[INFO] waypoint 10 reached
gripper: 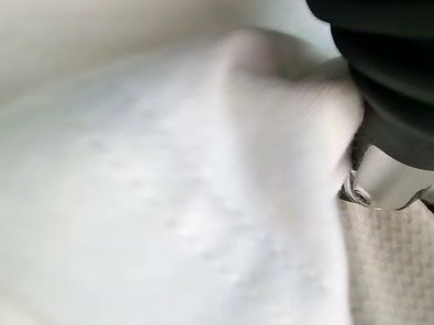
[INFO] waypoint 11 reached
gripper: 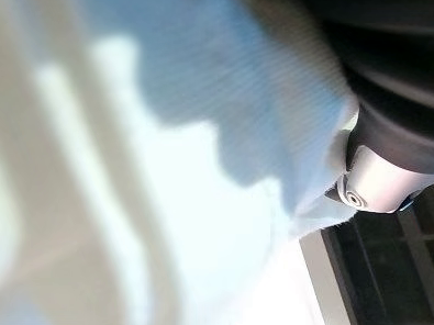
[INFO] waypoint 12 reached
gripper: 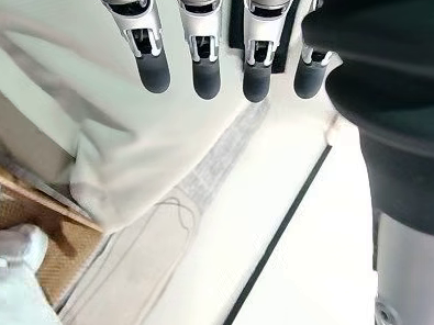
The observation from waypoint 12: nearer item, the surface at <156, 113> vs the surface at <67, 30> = the surface at <67, 30>
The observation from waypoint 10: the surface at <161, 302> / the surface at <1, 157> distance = 1.7 in
